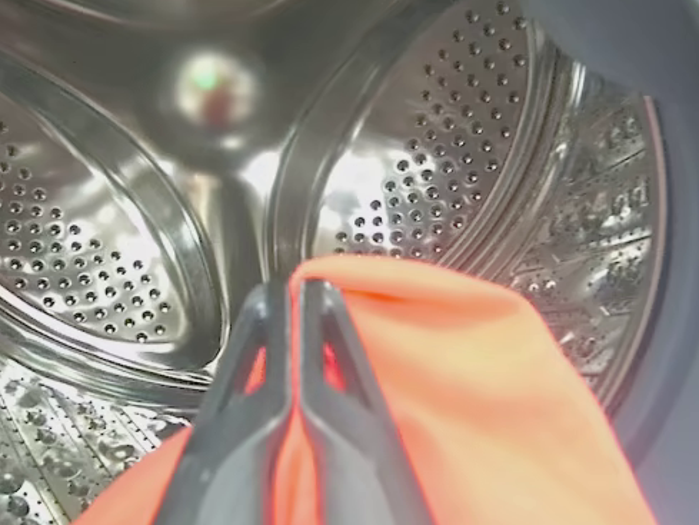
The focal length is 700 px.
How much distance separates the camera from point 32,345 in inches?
22.18

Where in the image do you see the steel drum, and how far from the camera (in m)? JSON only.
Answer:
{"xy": [40, 193], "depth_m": 0.526}

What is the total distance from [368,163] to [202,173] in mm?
127

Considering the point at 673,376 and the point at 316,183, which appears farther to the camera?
the point at 316,183

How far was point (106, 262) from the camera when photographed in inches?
21.88

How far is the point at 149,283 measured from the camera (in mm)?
568

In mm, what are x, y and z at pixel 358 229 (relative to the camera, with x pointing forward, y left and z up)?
(564, -6, 26)

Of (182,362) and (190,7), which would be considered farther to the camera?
(182,362)

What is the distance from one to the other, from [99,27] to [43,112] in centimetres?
7.7

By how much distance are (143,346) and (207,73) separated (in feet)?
0.792

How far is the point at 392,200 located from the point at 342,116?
0.265 ft

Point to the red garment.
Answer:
(511, 452)

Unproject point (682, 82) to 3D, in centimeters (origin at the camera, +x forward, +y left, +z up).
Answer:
(17.2, -8.0, 4.3)

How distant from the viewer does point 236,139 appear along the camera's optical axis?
1.684 feet

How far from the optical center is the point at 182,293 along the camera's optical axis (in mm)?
571

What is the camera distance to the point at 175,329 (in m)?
0.586

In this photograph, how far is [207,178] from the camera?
0.522m

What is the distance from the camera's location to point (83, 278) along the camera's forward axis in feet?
1.845

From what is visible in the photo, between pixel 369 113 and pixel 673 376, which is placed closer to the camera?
pixel 673 376
